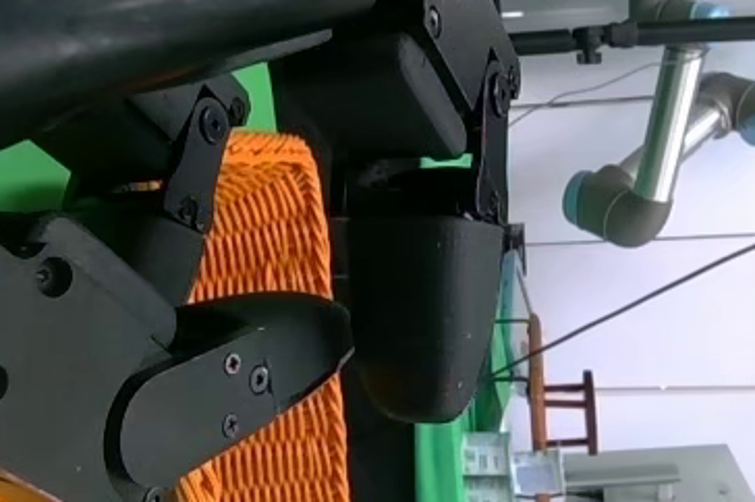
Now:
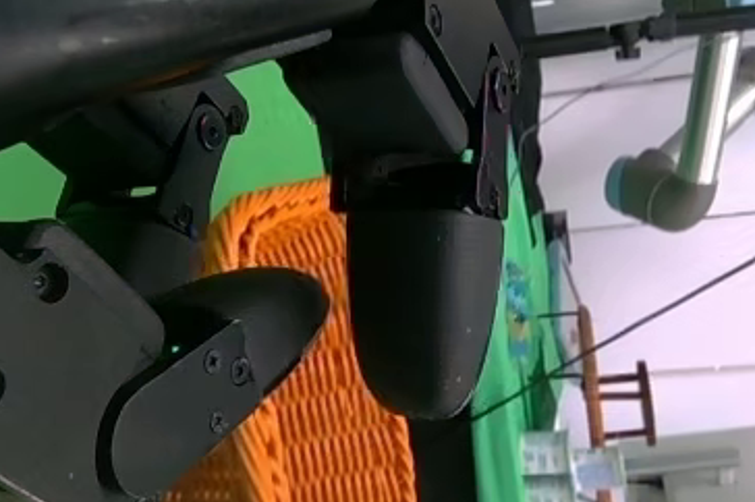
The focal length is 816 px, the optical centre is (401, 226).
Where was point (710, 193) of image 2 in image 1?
[665, 212]
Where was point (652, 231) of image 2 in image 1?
[606, 247]
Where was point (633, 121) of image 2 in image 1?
[594, 138]
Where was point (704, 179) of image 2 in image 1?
[659, 197]
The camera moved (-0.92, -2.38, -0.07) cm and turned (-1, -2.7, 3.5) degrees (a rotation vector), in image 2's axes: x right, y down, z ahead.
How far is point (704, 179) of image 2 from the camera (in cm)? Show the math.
Same point in image 1: (659, 197)
Lens distortion: small
Without the rotation = (659, 197) rotated by (1, 2.7, -3.5) degrees = (699, 165)
Shift in y = 165 - 179 = -14 px
Pixels from centre = 165 - 226 = -61 px
Depth = (focal length · move down - pixels from centre · move ahead) / shift = (816 · (-2.38) - (-61) · (-0.07)) / (-14) = (-1942.08 - 4.27) / (-14) = -1946.35 / (-14) = 139.0 cm
